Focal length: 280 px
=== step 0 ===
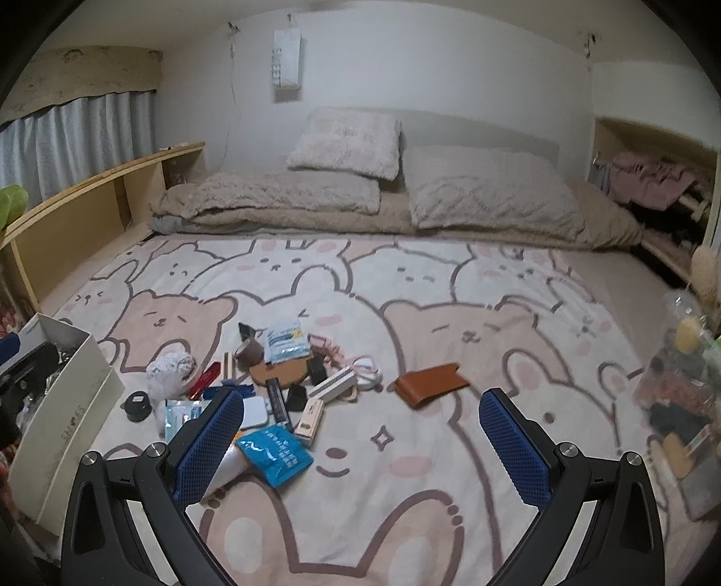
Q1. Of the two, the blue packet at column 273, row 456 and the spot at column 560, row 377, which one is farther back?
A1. The spot at column 560, row 377.

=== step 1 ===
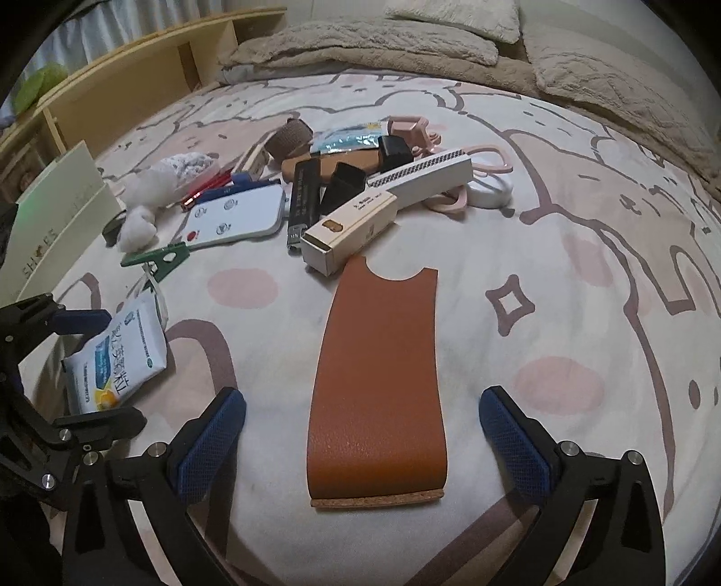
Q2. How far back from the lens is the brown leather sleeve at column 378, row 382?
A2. Approx. 98 millimeters.

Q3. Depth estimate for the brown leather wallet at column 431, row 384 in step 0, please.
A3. Approx. 362 millimeters.

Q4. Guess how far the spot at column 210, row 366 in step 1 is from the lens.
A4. Approx. 115 millimeters.

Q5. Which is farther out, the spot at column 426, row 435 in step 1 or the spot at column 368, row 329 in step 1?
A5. The spot at column 368, row 329 in step 1.

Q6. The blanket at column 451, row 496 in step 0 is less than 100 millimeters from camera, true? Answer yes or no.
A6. No.

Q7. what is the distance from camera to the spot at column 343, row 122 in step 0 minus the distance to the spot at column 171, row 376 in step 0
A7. Approx. 532 millimeters.

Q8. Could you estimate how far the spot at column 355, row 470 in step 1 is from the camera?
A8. Approx. 77 millimeters.

